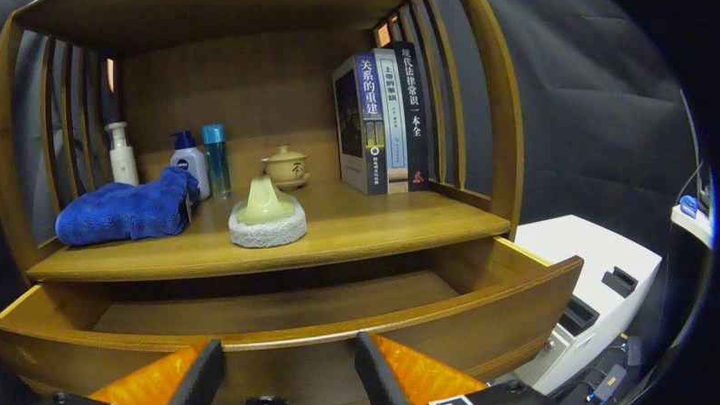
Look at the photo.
Straight-line distance, the surface at <341, 54> to the surface at <164, 179>: 44.4 centimeters.
From the lens, the surface at <404, 372> is about 10.1 centimeters away.
From the viewpoint of this photo, the surface at <117, 191> is 29.7 centimeters away.
From the viewpoint of this photo, the surface at <341, 54> is 53.0 centimeters away.
The distance of the surface at <348, 63> from the surface at <273, 20> is about 19.5 centimeters.
